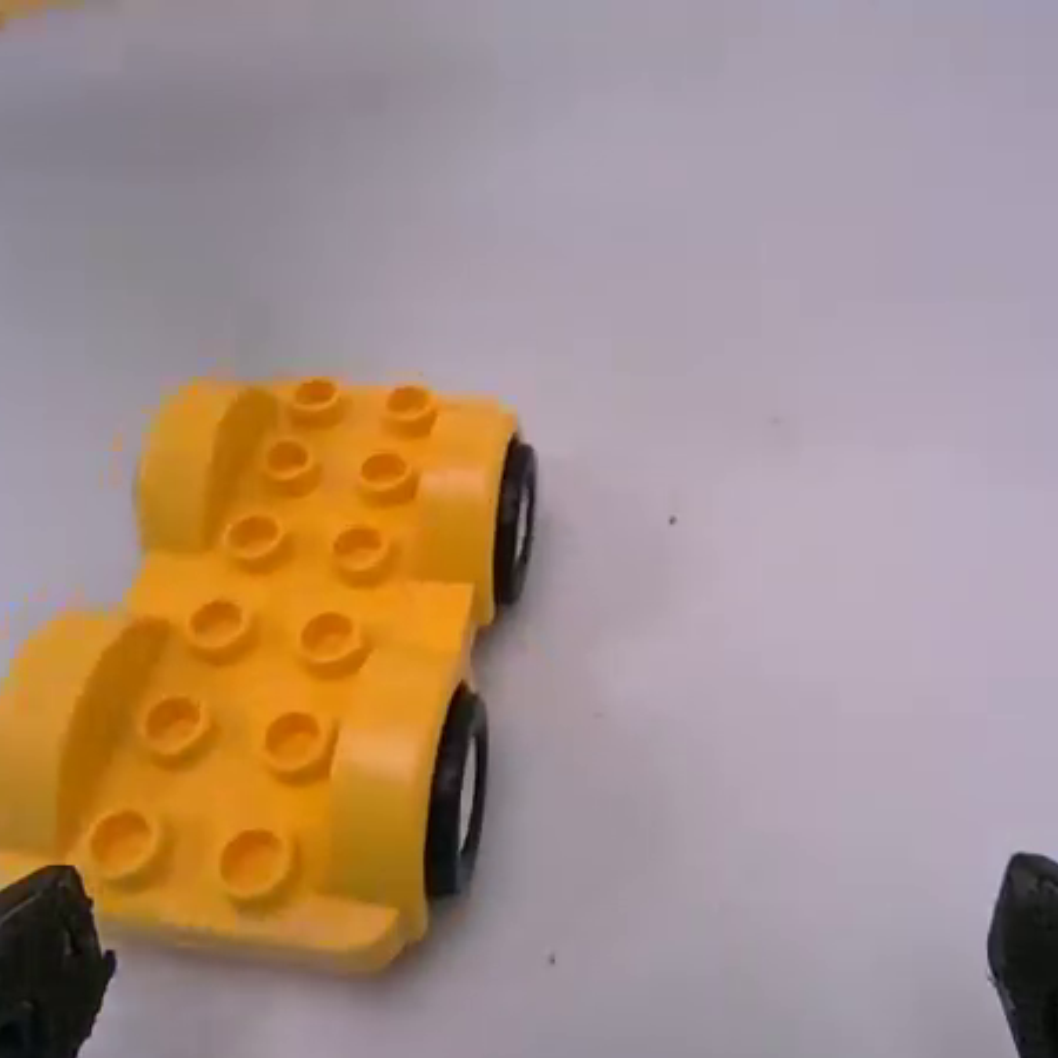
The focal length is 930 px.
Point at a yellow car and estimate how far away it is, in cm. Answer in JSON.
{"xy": [271, 668], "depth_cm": 12.6}
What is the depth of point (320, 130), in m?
0.259
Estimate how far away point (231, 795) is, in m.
0.114
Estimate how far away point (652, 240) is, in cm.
22.7
